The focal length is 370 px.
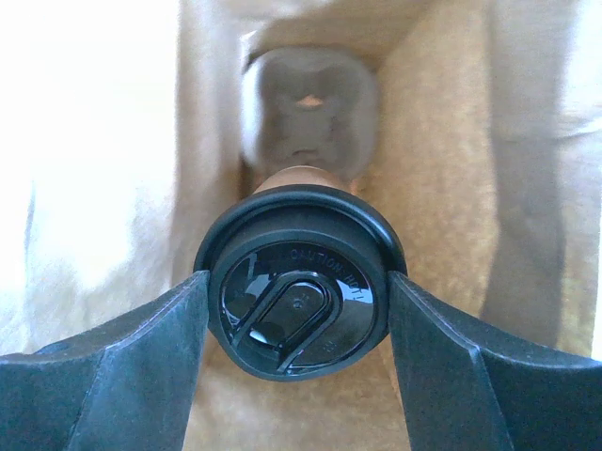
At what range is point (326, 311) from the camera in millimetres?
106

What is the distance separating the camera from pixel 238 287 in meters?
0.105

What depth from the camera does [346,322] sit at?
10.5 cm

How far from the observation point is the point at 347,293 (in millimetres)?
105
